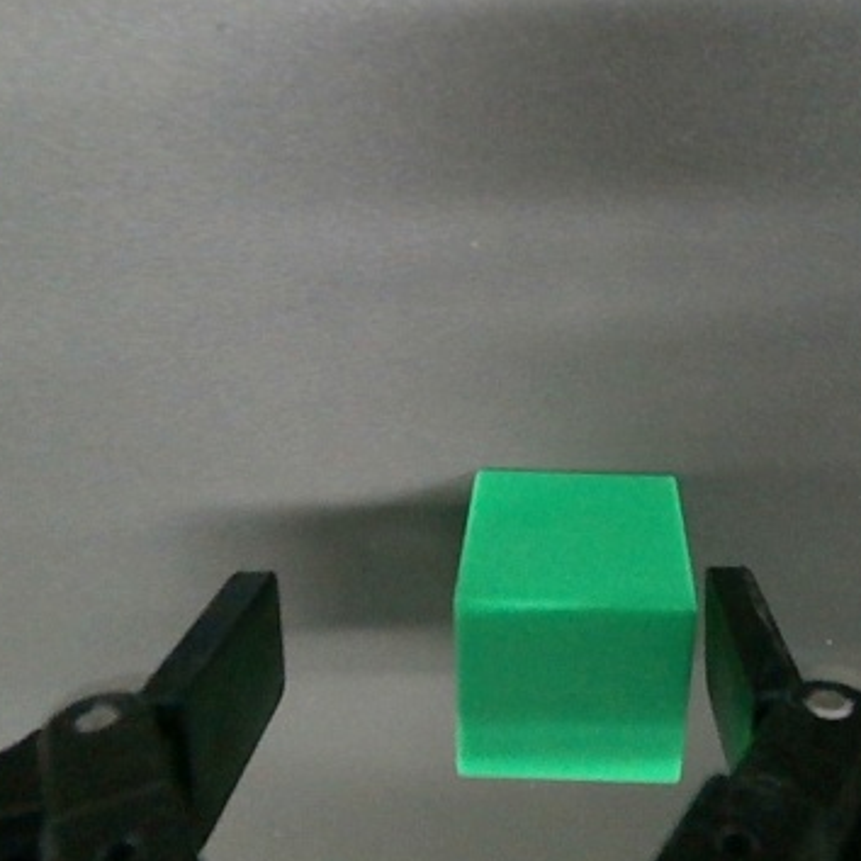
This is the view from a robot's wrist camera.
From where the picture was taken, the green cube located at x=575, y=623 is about 13.1 cm away.
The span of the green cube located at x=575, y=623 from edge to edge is 3.3 cm.
